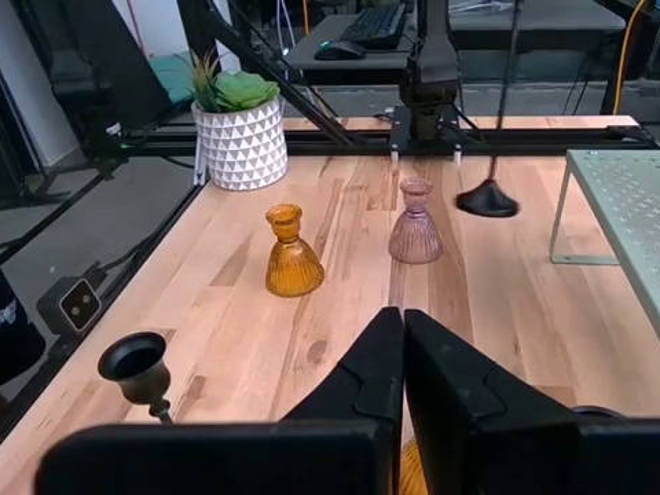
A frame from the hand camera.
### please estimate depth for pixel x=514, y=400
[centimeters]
6 cm

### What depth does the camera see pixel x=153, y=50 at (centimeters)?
355 cm

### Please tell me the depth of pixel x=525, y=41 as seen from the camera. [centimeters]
100 cm

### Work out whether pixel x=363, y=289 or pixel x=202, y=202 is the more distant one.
pixel x=202, y=202

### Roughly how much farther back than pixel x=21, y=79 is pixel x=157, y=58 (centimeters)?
59 cm

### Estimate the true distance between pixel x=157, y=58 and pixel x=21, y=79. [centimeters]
93 cm

